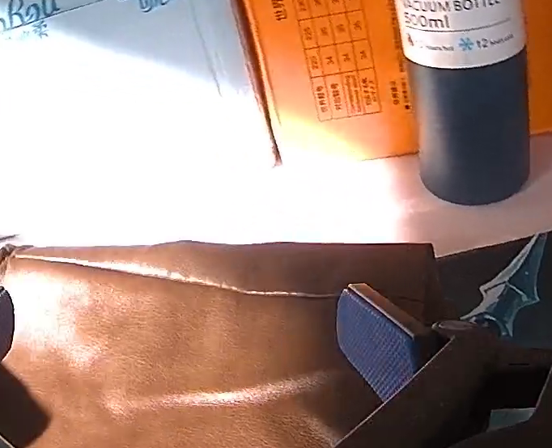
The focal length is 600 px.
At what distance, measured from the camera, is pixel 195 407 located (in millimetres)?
195

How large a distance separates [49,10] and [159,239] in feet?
0.487

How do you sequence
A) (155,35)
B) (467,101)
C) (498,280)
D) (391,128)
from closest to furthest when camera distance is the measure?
(498,280), (467,101), (155,35), (391,128)

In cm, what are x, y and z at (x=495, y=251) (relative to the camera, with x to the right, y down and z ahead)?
(10.5, 1.5, 27.5)

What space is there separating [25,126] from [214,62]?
0.401ft

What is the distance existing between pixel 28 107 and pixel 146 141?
0.075 meters

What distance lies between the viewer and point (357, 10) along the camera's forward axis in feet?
1.072

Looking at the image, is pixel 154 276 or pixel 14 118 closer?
pixel 154 276

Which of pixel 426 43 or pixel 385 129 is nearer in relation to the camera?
pixel 426 43

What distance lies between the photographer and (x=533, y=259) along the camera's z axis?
263 millimetres

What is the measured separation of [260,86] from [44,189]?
15.2 centimetres

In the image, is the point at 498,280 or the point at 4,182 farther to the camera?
the point at 4,182

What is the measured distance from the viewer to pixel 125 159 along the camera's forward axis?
0.365 m

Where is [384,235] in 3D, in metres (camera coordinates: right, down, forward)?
(0.056, 0.007, 0.309)

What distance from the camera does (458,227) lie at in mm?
302

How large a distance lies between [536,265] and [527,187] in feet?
0.227

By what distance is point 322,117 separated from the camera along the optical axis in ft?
1.198

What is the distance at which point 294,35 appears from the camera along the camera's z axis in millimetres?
338

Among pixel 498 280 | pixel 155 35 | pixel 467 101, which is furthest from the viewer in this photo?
pixel 155 35

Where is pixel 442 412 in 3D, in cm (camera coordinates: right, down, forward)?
(2.2, 2.4, 7.2)

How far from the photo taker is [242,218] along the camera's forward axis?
35.1 cm

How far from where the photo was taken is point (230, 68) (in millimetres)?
349

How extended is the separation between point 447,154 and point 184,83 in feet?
0.519
